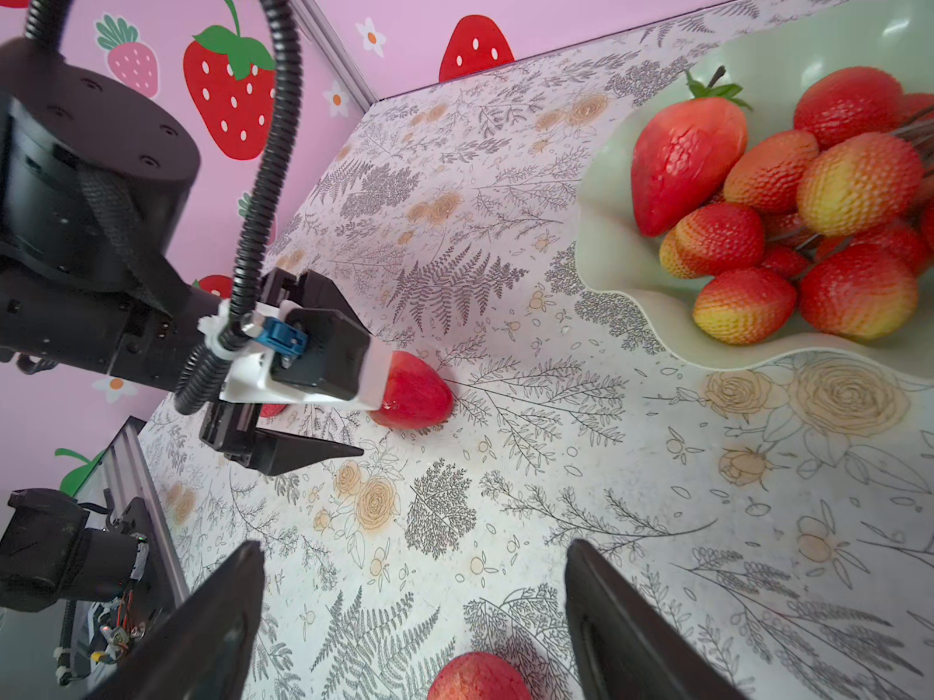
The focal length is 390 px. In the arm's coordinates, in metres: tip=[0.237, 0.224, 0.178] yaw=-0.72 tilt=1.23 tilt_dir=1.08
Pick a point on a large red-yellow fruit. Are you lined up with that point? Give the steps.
Large red-yellow fruit: at (858, 188)
Spot straight below the gripper: (582, 630)
Offset right in the image ≈ 0.166 m
Offset up in the image ≈ 0.123 m
Image right, in the arm's axes = (cos(yaw), sin(yaw)) = (cos(-0.72), sin(-0.72)) = (0.752, -0.659)
Image up, in the arm's axes = (-sin(yaw), cos(yaw)) = (0.659, 0.752)
Move = offset right · image right + offset up · image up = 0.166 · (0.752, -0.659) + 0.123 · (0.659, 0.752) = (0.206, -0.017) m
Target = tip + move = (0.237, 0.224) + (0.206, -0.017) = (0.443, 0.207) m
Length of the move = √(0.206² + (-0.017)²) = 0.207 m
Lined up (within 0.02 m)? 0.207 ≥ 0.02, so no
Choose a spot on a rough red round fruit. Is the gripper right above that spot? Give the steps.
Rough red round fruit: at (418, 402)
Spot straight below the gripper: (582, 630)
Offset right in the image ≈ -0.079 m
Offset up in the image ≈ 0.138 m
Image right, in the arm's axes = (cos(yaw), sin(yaw)) = (cos(-0.72), sin(-0.72)) = (0.752, -0.659)
Image up, in the arm's axes = (-sin(yaw), cos(yaw)) = (0.659, 0.752)
Move = offset right · image right + offset up · image up = -0.079 · (0.752, -0.659) + 0.138 · (0.659, 0.752) = (0.032, 0.156) m
Target = tip + move = (0.237, 0.224) + (0.032, 0.156) = (0.269, 0.380) m
Length of the move = √(0.032² + 0.156²) = 0.159 m
Lined up (within 0.02 m)? 0.159 ≥ 0.02, so no
